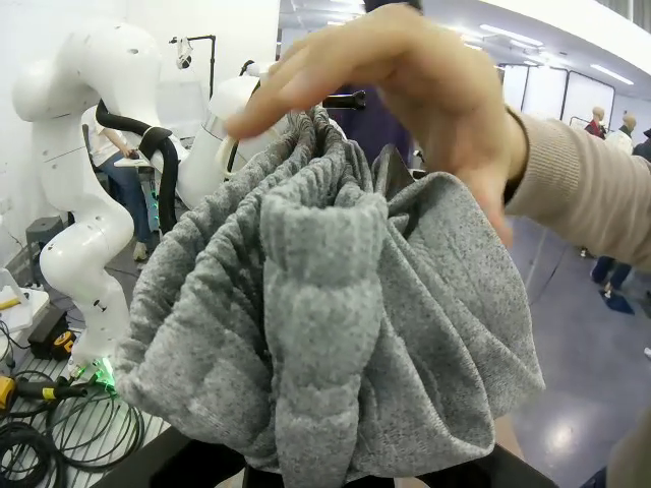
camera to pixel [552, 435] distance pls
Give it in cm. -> 143.4
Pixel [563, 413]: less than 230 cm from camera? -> Yep.
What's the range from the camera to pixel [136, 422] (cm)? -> 66.3
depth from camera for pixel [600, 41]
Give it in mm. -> 2999
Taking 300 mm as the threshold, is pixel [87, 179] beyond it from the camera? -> Yep.
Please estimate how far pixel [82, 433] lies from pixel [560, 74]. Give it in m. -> 5.829
